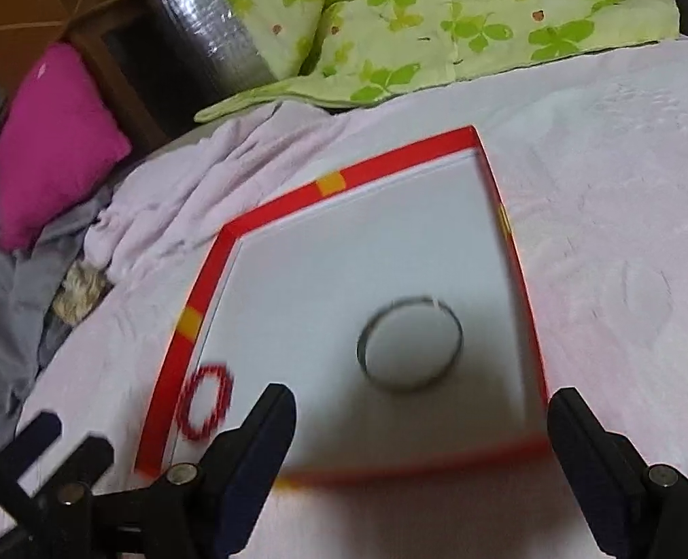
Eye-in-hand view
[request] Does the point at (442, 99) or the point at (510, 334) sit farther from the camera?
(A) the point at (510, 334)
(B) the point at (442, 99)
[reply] B
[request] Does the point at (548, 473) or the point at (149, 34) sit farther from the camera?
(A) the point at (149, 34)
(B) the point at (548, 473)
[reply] A
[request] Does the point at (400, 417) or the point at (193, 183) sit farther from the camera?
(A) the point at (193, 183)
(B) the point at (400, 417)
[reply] A
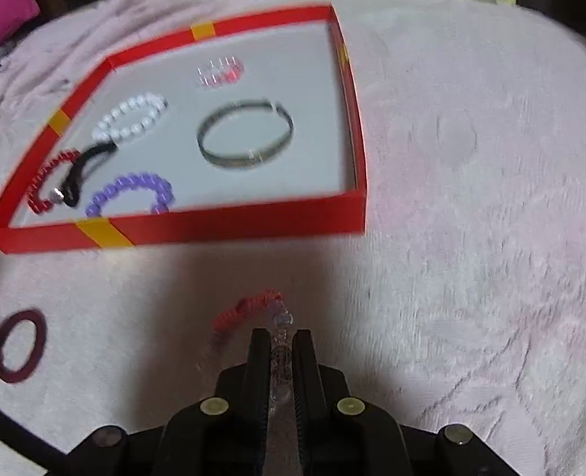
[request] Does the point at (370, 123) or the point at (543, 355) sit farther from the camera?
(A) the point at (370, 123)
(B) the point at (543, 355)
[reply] A
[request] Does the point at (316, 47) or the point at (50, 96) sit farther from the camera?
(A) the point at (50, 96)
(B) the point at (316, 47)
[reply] A
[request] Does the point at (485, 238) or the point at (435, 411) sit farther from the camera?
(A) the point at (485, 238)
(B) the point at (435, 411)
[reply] A
